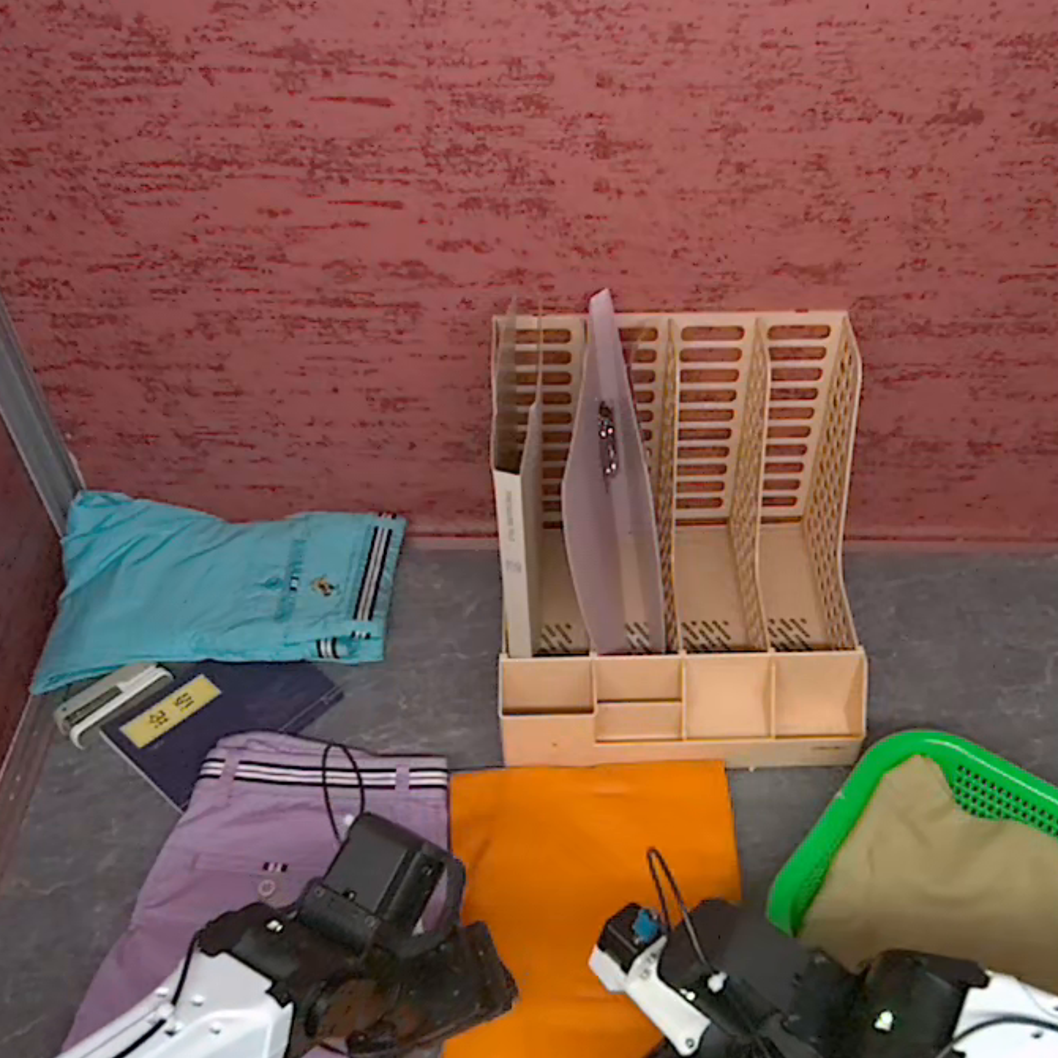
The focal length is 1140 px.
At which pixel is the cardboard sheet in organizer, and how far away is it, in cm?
(515, 491), 86.4 cm
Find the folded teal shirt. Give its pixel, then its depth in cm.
(146, 585), 115.5 cm
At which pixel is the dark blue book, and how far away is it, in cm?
(169, 742), 105.0 cm
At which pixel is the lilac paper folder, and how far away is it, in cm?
(615, 558), 120.1 cm
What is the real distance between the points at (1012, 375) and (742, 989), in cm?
74.5
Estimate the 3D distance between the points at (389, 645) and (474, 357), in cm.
29.1
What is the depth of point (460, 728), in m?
1.085
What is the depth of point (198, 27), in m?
0.849
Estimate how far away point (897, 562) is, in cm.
123.0
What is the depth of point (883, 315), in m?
1.044
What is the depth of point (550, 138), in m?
0.916
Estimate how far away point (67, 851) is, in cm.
100.3
